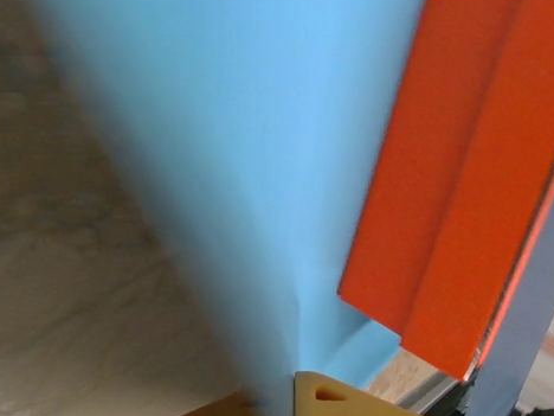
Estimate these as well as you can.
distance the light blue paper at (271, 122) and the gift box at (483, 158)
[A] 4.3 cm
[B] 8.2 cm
[B]

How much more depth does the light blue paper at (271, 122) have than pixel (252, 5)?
2.2 cm.

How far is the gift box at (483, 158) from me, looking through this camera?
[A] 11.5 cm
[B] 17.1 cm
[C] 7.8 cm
[B]

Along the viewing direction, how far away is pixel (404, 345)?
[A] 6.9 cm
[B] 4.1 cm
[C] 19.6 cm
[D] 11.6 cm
[C]

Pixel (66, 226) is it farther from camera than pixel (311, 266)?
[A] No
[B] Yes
[A]

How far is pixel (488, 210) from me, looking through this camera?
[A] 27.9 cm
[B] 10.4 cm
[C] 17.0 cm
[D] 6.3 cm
[C]

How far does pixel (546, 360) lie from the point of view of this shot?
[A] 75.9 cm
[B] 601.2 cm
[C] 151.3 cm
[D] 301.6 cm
[A]

